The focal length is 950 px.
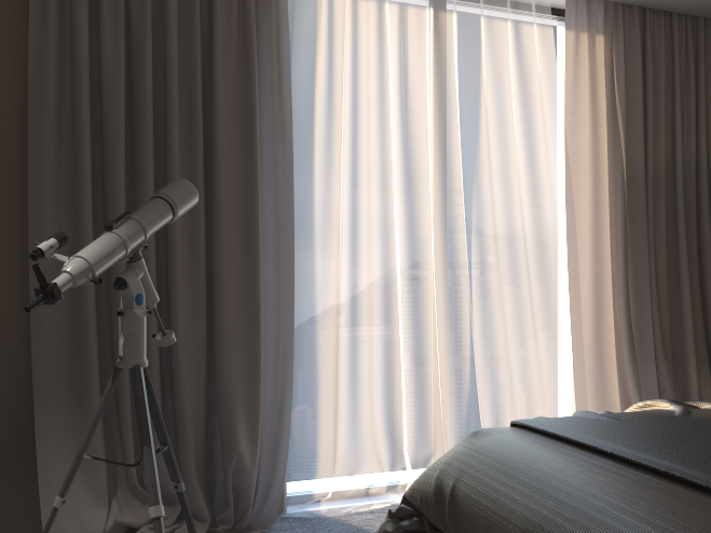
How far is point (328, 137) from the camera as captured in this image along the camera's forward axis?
4312mm

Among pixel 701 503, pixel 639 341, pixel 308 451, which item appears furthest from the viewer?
pixel 639 341

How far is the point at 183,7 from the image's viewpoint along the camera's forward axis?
13.4 feet

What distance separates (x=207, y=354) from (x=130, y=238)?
0.92m

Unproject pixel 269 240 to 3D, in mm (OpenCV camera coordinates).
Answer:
(-362, -112, 4135)

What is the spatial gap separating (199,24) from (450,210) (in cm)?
140

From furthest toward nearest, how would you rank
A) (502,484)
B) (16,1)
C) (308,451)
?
(308,451) > (16,1) > (502,484)

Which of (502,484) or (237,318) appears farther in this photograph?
(237,318)

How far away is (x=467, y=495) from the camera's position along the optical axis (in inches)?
98.3

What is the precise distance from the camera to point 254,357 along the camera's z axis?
4.00 meters

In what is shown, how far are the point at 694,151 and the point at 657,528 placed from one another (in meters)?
3.71

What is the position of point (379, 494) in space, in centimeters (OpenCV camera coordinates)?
(11, 106, 440)

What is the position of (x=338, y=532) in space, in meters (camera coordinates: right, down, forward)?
(-0.07, 1.09, 3.92)

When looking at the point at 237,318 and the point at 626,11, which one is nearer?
the point at 237,318

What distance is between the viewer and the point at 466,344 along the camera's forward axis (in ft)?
14.8

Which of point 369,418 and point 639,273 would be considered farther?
point 639,273

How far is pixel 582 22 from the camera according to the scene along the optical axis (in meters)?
4.78

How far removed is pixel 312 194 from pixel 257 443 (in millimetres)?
1121

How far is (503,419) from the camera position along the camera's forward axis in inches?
181

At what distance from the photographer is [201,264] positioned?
157 inches

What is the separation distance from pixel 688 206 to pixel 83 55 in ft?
10.2

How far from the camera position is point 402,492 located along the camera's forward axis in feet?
14.3

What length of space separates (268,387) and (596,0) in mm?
2594
